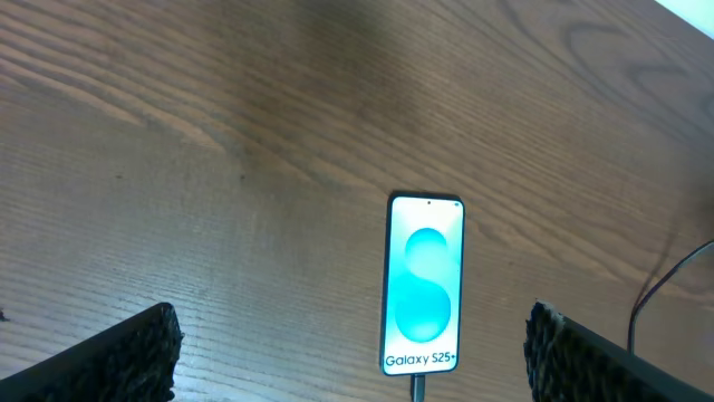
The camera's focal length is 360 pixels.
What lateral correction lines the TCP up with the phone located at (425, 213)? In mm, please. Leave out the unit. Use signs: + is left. -59
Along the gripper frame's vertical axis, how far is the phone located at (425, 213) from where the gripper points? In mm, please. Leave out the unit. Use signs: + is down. 80
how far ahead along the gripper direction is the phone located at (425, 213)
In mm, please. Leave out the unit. 216
